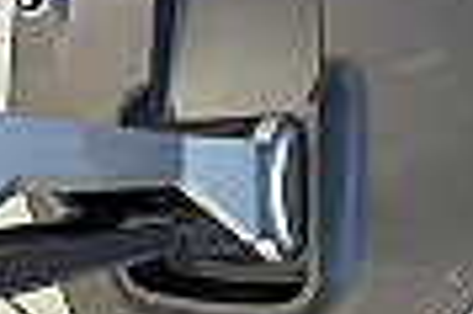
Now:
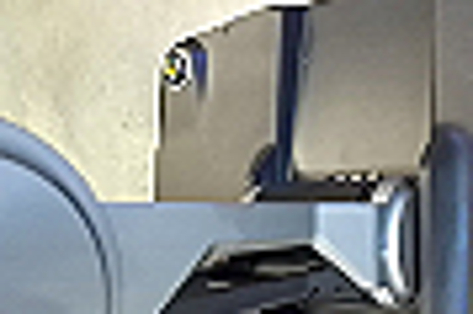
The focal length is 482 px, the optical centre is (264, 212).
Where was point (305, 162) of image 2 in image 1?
[183, 106]
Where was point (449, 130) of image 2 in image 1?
[338, 66]
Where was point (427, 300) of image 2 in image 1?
[315, 254]
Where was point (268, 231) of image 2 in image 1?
[119, 165]
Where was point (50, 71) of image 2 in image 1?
out of view
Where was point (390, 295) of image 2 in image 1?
[274, 247]
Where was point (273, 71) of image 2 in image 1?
out of view
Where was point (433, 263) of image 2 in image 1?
[320, 211]
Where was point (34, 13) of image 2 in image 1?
out of view
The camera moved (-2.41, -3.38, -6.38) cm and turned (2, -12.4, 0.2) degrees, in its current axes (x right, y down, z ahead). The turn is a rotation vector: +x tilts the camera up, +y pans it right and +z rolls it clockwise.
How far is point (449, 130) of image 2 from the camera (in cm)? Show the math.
In image 1: (338, 66)
Lens distortion: small
With the camera's turn undone = (338, 66) rotated by (-2, 12.4, -0.2) degrees = (448, 76)
Disparity in y = 76 - 130 = -54 px
Pixels from centre = 76 - 212 = -136 px
Depth = (focal length × move down - pixels from centre × move ahead) / disparity = (482 × (-3.38) - (-136) × (-6.38)) / (-54) = (-1629.16 - 867.68) / (-54) = -2496.84 / (-54) = 46.2 cm
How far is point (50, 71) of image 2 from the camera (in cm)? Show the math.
In image 1: out of view, so can't triangulate
Depth by eye ≈ 138.5 cm
